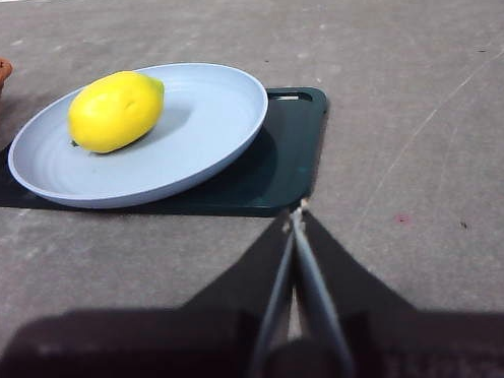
I'm curious how wide the lemon @ column 118, row 108 is.
=> Approx. 2.2 inches
wondering how long the lemon @ column 118, row 108 is
=> Approx. 3.0 inches
Give an estimate of the distance between the plate @ column 210, row 119 and the lemon @ column 118, row 108.
=> Approx. 3.1 inches
which is nearer, the lemon @ column 118, row 108 or the plate @ column 210, row 119
=> The lemon
